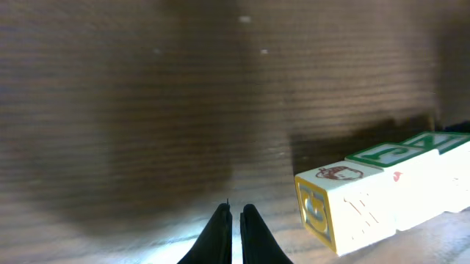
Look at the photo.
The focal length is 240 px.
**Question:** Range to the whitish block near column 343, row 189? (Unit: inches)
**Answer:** 3.9 in

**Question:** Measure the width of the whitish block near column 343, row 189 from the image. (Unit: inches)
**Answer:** 1.7 in

